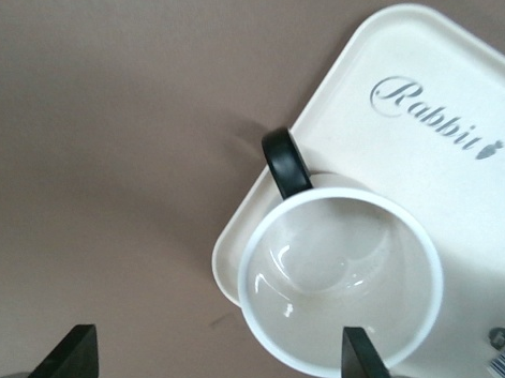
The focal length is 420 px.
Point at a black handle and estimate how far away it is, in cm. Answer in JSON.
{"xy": [285, 161], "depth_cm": 20.3}
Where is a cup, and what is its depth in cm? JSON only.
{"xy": [338, 277], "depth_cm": 28.2}
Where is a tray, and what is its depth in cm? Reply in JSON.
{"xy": [478, 177], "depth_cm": 26.2}
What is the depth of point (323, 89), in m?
0.258
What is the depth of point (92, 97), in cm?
28.2
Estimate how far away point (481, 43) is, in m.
0.248
